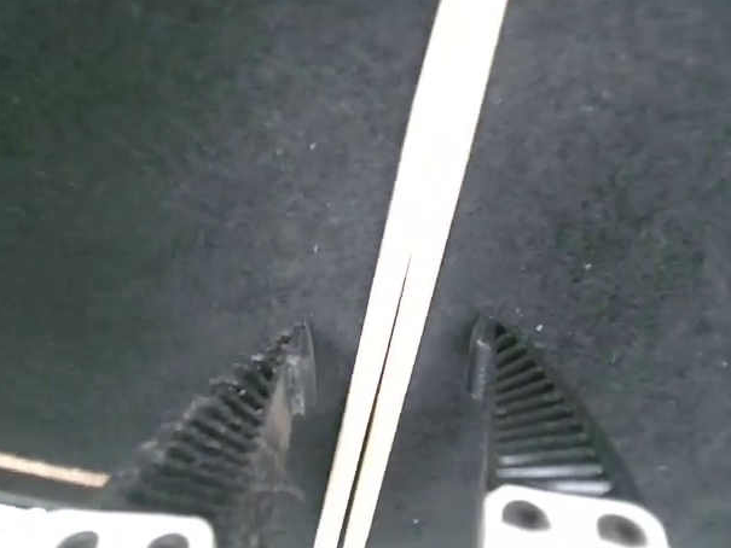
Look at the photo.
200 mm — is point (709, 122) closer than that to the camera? Yes.
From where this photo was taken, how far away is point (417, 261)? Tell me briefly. Relative to the camera, point (417, 261) sits at a depth of 117 mm.
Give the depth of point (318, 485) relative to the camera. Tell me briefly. The distance between the lens and point (318, 485) is 142 mm.
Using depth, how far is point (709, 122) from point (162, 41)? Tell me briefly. Taking depth into account, point (709, 122) and point (162, 41) are 104 mm apart.
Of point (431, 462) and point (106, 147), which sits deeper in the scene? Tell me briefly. Comparing point (431, 462) with point (106, 147), the object at greater depth is point (431, 462).
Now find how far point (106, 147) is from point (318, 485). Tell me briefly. A straight line from point (318, 485) to point (106, 147) would be 95 mm long.
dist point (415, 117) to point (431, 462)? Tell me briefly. The vector from point (415, 117) to point (431, 462) has a length of 86 mm.
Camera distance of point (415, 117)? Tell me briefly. The estimated depth of point (415, 117) from the camera is 104 mm.
